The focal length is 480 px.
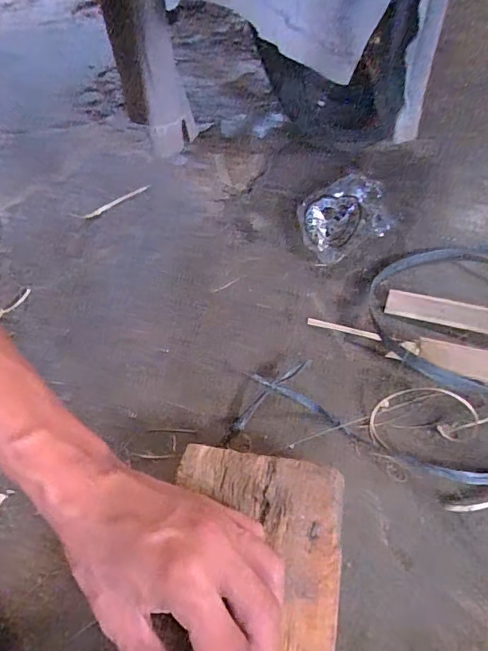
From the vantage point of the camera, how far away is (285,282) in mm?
476

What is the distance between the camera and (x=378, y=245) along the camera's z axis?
1.569ft

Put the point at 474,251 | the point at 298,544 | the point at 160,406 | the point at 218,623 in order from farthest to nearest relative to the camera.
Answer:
1. the point at 474,251
2. the point at 160,406
3. the point at 298,544
4. the point at 218,623

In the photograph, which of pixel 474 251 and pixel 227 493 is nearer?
pixel 227 493

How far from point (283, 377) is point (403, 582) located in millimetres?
170

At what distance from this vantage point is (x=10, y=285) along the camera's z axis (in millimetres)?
485

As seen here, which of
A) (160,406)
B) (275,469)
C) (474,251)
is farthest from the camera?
(474,251)

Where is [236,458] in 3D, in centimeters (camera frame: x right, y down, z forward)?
(-0.5, 9.0, 32.8)

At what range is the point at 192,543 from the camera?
23.4 cm

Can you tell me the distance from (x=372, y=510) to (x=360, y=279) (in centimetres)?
21.6

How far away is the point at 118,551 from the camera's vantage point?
23.6 cm

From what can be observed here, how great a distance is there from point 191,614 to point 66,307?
12.99 inches

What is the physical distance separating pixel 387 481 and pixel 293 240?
0.827ft

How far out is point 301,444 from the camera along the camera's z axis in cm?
37.4

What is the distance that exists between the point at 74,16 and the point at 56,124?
1.011 feet

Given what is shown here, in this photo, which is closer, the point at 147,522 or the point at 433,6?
the point at 147,522

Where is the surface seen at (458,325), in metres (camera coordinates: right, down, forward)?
(0.188, 0.000, 0.424)

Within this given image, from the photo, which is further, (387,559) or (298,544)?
(387,559)

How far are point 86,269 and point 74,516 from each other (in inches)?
12.36

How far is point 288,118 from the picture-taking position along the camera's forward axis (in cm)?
62.0

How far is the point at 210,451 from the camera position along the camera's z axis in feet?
1.088

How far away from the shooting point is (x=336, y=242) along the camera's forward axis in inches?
18.92

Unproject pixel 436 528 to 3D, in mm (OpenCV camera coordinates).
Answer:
(132, 139, 333)
